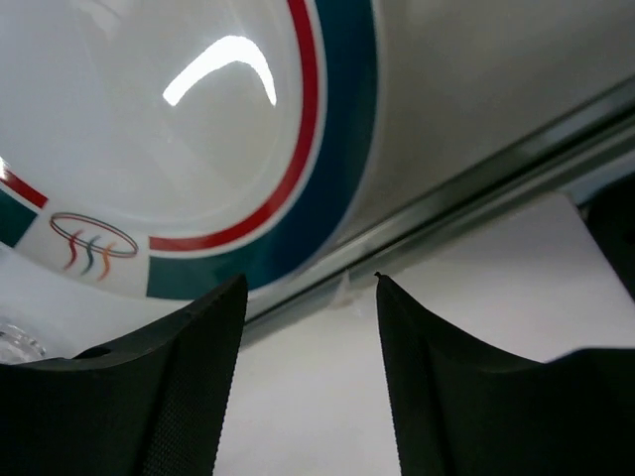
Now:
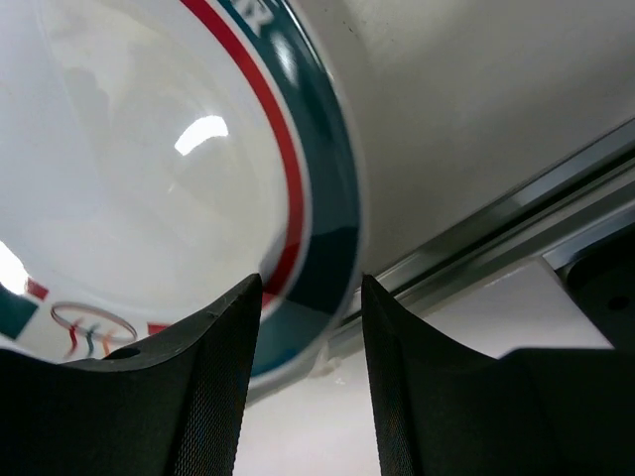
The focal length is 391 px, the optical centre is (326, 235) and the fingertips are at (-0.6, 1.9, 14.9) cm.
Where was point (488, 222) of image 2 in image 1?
[516, 159]
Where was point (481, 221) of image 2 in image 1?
[504, 160]
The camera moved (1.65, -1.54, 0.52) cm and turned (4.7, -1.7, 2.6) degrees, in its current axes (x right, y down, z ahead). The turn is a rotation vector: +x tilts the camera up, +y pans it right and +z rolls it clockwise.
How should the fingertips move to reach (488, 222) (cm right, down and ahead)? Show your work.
In image 1: (516, 159)
Lens distortion: small
Corrected for the turn = (516, 159) rotated by (-4.7, 1.7, -2.6) degrees = (525, 182)
Shift in y = 182 − 222 = -40 px
Pixels from centre = 182 − 235 = -53 px
Depth = (focal length × move down − pixels from centre × move ahead) / shift = (391 × (-1.54) − (-53) × 0.52) / (-40) = (-602.14 − (-27.56)) / (-40) = -574.58 / (-40) = 14.4 cm
Right of the camera = (x − centre x) × depth / focal length = (488 − 326) × 14.4 / 391 = 6.0 cm
Down from the camera = (y − centre y) × depth / focal length = (222 − 235) × 14.4 / 391 = -0.5 cm
Offset = (right, down, depth) − fingertips = (6.0, -0.5, 14.4) − (-0.6, 1.9, 14.9) = (6.6, -2.4, -0.5) cm
Between the fingers? no
